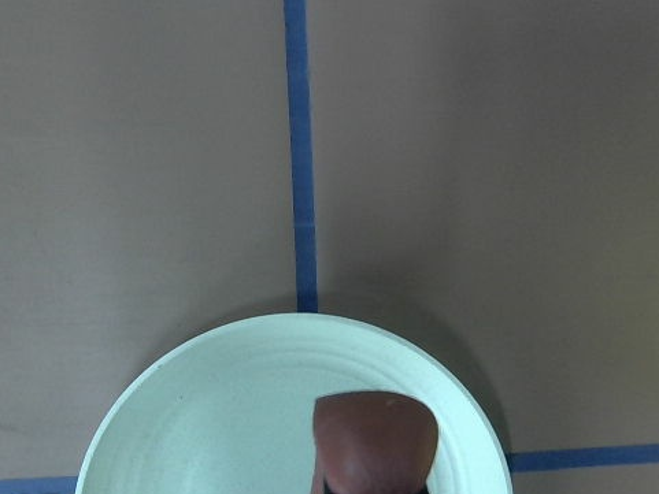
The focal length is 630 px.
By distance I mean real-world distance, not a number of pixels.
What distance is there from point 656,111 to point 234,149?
0.201 meters

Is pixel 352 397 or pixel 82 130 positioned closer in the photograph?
pixel 352 397

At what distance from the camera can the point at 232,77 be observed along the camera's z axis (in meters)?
0.293

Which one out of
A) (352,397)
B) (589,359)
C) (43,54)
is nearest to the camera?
(352,397)

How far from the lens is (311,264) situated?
0.301m

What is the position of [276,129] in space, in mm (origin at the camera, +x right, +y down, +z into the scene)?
(-25, -54, 296)

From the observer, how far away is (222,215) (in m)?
0.297

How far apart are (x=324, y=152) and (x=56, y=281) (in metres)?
0.138

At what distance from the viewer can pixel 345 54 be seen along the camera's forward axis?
0.295m

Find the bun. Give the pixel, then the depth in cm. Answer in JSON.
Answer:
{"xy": [376, 455], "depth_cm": 13.5}

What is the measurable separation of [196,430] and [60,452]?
6.7 cm

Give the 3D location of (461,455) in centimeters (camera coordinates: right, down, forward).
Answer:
(6.3, 9.9, 29.9)

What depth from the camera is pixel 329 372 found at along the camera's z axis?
300mm

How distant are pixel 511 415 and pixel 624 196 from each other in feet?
0.392

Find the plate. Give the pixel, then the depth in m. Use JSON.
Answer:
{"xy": [195, 479], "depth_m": 0.300}

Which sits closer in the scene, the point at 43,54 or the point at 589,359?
the point at 43,54

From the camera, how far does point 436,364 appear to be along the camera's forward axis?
0.281 m

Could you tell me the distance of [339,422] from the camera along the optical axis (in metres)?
0.142

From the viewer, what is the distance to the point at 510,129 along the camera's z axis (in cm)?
30.2
